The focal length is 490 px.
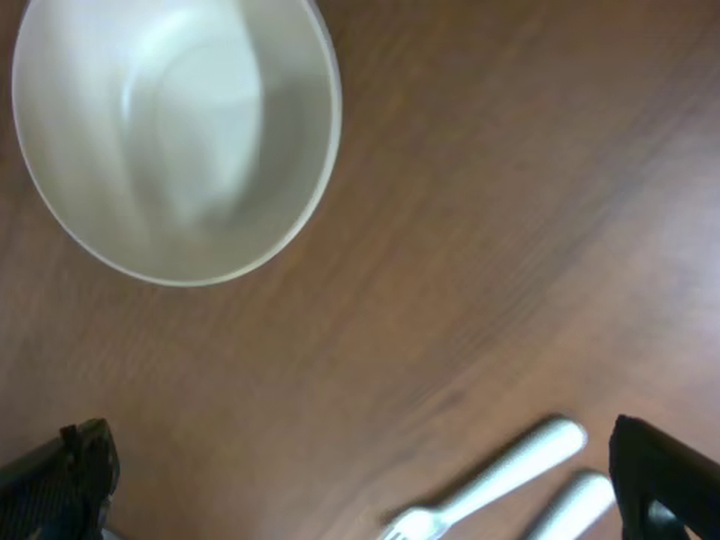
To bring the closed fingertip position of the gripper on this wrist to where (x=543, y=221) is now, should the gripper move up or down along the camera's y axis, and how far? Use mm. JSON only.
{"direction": "up", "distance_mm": 62}

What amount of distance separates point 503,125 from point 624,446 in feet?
0.691

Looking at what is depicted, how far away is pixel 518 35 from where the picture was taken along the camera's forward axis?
256mm

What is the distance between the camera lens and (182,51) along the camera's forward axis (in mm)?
287

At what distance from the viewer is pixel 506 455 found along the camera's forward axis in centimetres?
30.5

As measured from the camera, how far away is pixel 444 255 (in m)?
0.287

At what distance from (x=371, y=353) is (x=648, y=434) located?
0.748ft

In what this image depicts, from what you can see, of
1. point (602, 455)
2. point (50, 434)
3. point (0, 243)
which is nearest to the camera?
point (602, 455)

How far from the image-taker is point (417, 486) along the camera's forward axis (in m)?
0.322

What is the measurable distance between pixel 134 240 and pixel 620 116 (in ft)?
0.903

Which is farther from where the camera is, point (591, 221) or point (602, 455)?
point (602, 455)

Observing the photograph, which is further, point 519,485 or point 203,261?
point 519,485

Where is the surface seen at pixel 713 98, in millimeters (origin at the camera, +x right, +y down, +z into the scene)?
(179, -87, 248)

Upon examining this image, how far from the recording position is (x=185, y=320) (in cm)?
32.5

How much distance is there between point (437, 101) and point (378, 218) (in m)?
0.073

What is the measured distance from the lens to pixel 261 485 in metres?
0.343

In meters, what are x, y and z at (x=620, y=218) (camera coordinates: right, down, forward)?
(0.142, -0.028, 0.267)

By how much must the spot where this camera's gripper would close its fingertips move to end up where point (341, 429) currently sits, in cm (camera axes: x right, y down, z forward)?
(-1.1, 7.1, 22.7)

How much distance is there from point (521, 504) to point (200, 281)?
0.243 m

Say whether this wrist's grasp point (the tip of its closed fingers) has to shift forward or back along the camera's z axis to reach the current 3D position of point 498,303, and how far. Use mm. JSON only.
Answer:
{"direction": "forward", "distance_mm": 193}

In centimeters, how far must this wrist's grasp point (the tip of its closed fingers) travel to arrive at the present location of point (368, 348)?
21.3

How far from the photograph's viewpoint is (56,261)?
0.335 m

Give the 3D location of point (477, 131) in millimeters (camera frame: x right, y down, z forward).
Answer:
(65, -77, 270)

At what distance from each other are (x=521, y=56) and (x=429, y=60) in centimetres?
4.8

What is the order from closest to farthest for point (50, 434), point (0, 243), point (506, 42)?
point (506, 42) → point (0, 243) → point (50, 434)

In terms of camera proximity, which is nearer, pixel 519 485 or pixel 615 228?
pixel 615 228

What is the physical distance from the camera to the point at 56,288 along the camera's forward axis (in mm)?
339
